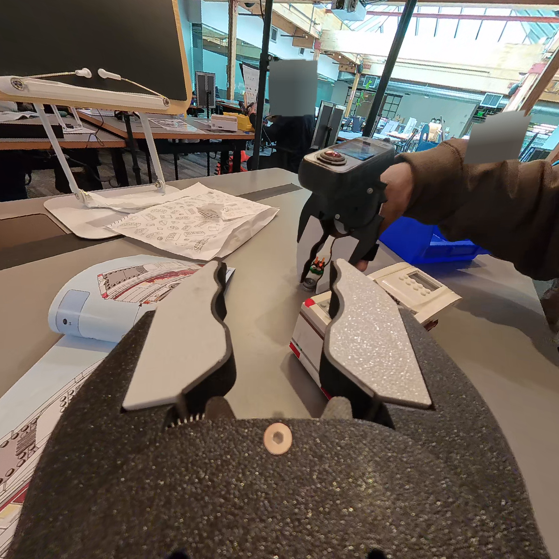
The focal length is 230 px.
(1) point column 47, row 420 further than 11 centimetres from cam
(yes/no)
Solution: Yes.
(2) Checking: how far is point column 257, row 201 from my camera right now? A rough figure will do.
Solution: 56 centimetres, roughly.
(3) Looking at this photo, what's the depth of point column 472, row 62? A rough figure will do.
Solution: Roughly 473 centimetres from the viewpoint.
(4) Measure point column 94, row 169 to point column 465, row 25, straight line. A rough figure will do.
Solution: Around 702 centimetres, point to point.
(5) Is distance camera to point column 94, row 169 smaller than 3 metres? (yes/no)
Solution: Yes.
